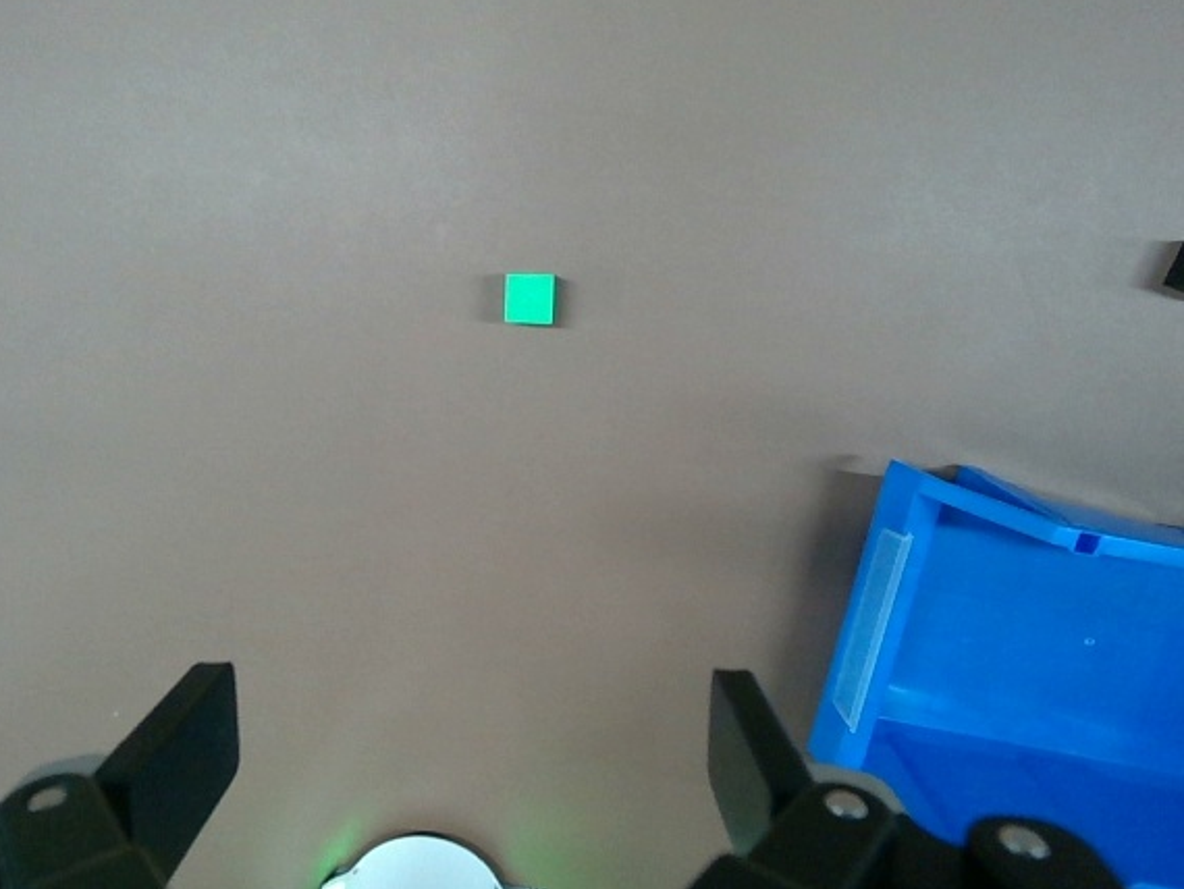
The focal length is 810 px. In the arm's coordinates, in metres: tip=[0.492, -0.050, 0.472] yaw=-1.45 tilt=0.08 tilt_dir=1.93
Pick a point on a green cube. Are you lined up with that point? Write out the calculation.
Green cube: at (530, 291)
Where the gripper would land: (557, 435)
Gap right in the picture ≈ -0.016 m
Gap up in the picture ≈ 0.106 m
Picture right, in the arm's axes = (cos(yaw), sin(yaw)) = (cos(-1.45), sin(-1.45)) = (0.121, -0.993)
Picture up, in the arm's axes = (-sin(yaw), cos(yaw)) = (0.993, 0.121)
Move = gap right · picture right + gap up · picture up = -0.016 · (0.121, -0.993) + 0.106 · (0.993, 0.121) = (0.103, 0.029) m
New position = tip + move = (0.492, -0.050) + (0.103, 0.029) = (0.595, -0.021) m
Distance to move = √(0.103² + 0.029²) = 0.107 m
Lined up (within 0.02 m)? 0.107 ≥ 0.02, so no
